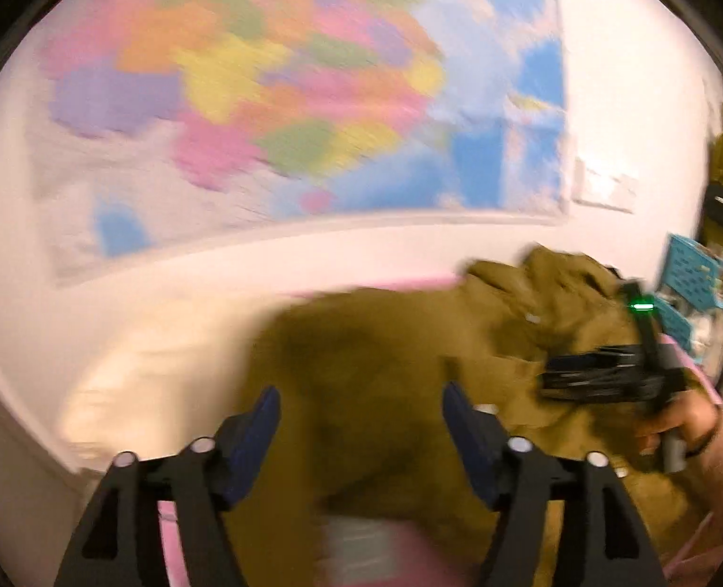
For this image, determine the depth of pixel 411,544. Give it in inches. About 7.1 inches from the camera.
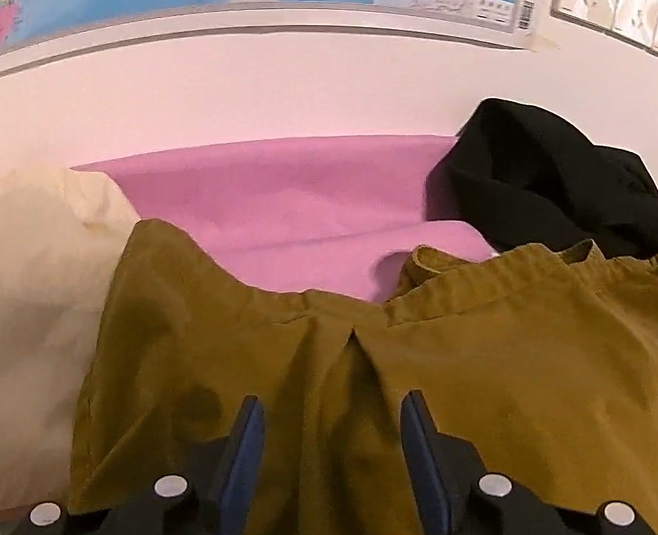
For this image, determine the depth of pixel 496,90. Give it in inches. About 13.7 inches from the camera.
